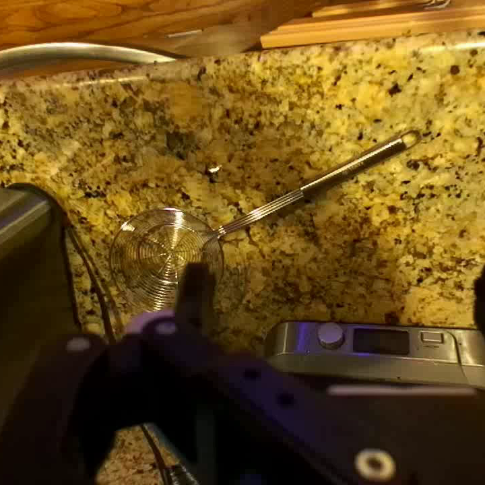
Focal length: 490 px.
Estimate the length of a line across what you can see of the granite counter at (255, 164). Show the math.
True size ≈ 34.6 cm
Edges: (244, 54), (273, 324)
Size in pixels = √((273 - 244)² + (324 - 54)²) = 272 px
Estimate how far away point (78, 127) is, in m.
0.600
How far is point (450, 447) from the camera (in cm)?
8.3
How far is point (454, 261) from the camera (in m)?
0.569
